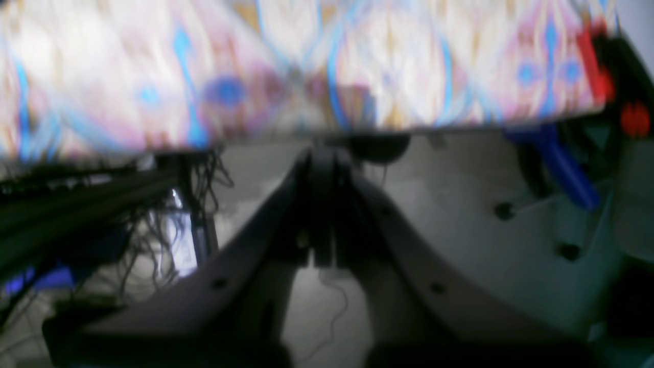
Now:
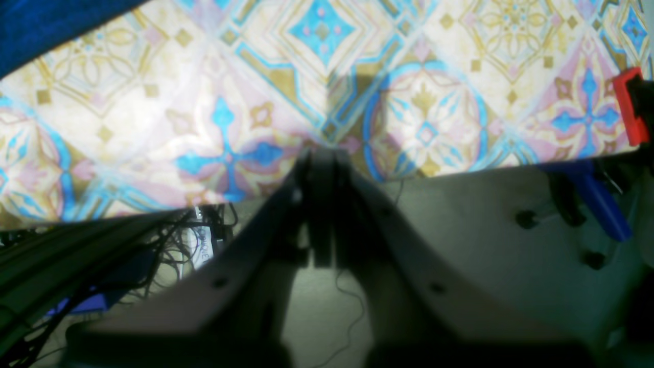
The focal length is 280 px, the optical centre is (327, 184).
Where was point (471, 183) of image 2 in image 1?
[452, 175]
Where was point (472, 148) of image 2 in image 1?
[437, 100]
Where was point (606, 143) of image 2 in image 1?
[567, 101]
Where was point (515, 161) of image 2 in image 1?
[479, 117]
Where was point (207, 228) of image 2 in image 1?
[187, 216]
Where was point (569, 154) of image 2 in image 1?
[530, 111]
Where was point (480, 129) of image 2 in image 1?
[445, 77]
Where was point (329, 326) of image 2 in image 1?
[313, 318]
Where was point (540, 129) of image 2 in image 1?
[503, 82]
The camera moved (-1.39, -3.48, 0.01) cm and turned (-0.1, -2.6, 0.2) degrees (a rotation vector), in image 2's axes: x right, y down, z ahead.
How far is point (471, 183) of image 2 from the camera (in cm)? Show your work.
Match in image 1: (452, 175)
Lens distortion: small
Corrected for the turn = (452, 175) rotated by (0.1, 2.6, -0.2) degrees = (468, 174)
Disparity in y = 174 - 183 = -9 px, too small to triangulate
Depth by eye ≈ 104.6 cm
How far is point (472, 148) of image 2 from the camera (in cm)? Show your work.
Match in image 1: (437, 100)
Lens distortion: small
Corrected for the turn = (437, 100) rotated by (0.1, 2.6, -0.2) degrees = (452, 97)
Disparity in y = 97 - 148 = -51 px
Pixels from centre = 97 - 184 = -87 px
Depth = (focal length · move down - pixels from centre · move ahead) / disparity = (280 · (-3.48) - (-87) · 0.01) / (-51) = (-974.4 - (-0.87)) / (-51) = -973.53 / (-51) = 19.1 cm
